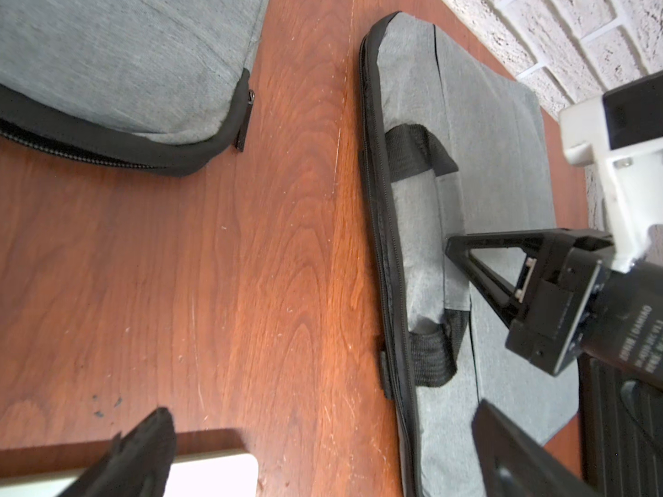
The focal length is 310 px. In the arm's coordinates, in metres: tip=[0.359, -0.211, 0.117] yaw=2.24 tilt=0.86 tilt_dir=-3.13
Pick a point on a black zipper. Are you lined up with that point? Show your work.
Black zipper: at (386, 240)
Where the gripper would land if lowered straight down: (225, 357)
Gap right in the picture ≈ 0.115 m
Gap up in the picture ≈ 0.072 m
Picture right, in the arm's axes = (cos(yaw), sin(yaw)) = (cos(2.24), sin(2.24)) = (-0.620, 0.784)
Picture up, in the arm's axes = (-sin(yaw), cos(yaw)) = (-0.784, -0.620)
Move = gap right · picture right + gap up · picture up = 0.115 · (-0.620, 0.784) + 0.072 · (-0.784, -0.620) = (-0.128, 0.046) m
Goal = tip + move = (0.359, -0.211) + (-0.128, 0.046) = (0.231, -0.165) m
Length of the move = √((-0.128)² + 0.046²) = 0.136 m
Lined up (within 0.02 m)? 0.136 ≥ 0.02, so no
